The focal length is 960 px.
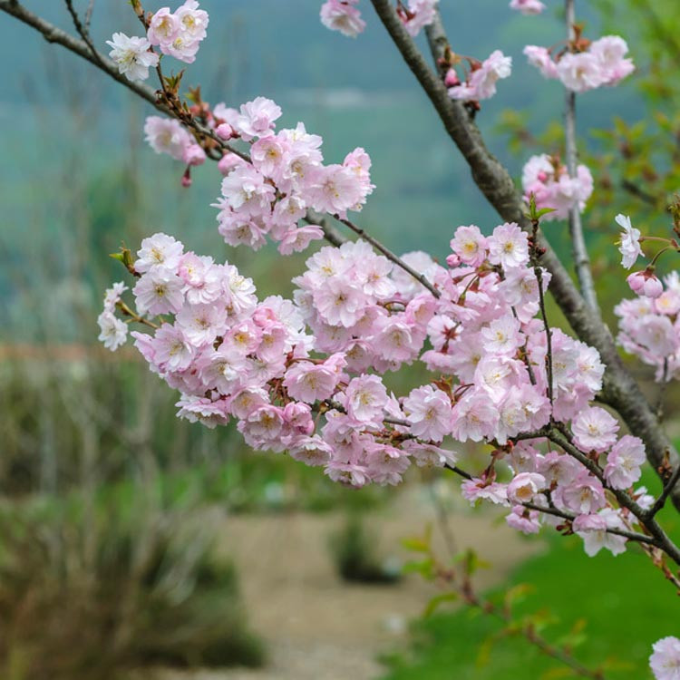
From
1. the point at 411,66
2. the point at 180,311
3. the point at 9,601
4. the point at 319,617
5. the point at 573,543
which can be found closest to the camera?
the point at 180,311

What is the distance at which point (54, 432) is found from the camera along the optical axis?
666cm

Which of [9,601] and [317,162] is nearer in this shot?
[317,162]

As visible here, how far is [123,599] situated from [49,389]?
61.2 inches

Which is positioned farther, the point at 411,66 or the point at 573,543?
the point at 573,543

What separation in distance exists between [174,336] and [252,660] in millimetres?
6416

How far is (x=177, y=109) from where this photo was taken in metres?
1.28

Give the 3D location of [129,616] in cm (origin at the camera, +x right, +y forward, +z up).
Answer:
(-127, 580, -167)

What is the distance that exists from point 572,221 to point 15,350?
5480mm

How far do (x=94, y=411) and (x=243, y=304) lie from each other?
484cm

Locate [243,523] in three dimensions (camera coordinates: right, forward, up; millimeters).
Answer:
(-1241, 12328, -2359)

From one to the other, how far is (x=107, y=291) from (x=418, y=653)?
6883 millimetres

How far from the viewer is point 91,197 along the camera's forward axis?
237 inches

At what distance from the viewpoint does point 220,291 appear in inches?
43.9

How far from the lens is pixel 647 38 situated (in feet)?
14.3

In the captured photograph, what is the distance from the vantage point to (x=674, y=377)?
1624mm

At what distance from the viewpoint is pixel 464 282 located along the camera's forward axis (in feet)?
4.10

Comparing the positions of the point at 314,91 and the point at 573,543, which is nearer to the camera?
the point at 573,543

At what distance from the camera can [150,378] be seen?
227 inches

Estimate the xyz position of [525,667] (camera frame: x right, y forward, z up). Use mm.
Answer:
(1254, 6488, -2217)

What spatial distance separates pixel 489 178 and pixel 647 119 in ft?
7.46

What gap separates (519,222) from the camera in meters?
1.67

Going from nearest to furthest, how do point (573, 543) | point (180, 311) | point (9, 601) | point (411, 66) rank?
point (180, 311) → point (411, 66) → point (573, 543) → point (9, 601)
